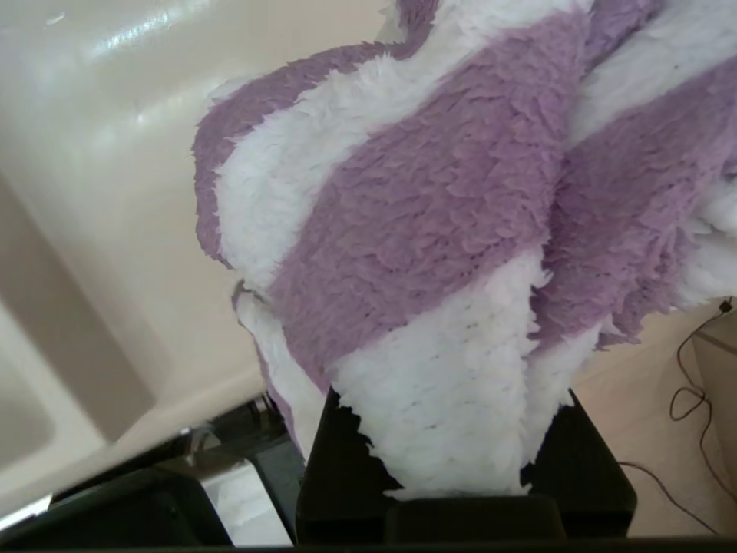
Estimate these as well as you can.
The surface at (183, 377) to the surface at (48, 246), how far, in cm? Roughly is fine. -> 11cm.
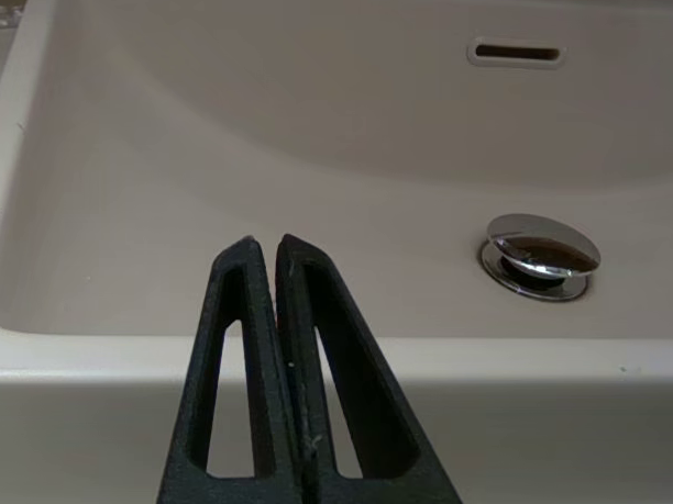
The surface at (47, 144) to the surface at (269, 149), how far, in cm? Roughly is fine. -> 22cm.
